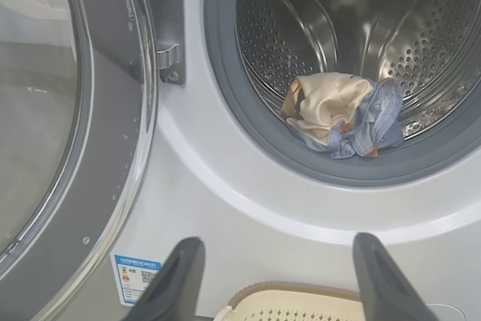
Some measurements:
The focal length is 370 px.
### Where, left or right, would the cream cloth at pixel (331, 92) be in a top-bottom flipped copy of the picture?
right

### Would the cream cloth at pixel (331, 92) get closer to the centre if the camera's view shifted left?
no

